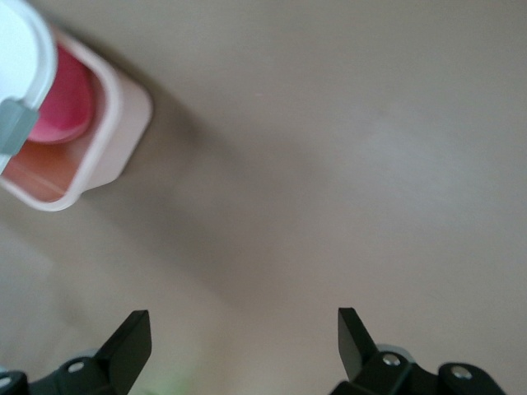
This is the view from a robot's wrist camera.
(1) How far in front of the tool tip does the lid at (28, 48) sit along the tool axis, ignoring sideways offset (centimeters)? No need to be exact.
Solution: 18 centimeters
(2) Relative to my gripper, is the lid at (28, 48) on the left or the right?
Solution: left
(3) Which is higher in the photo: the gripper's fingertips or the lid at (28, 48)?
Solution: the lid at (28, 48)
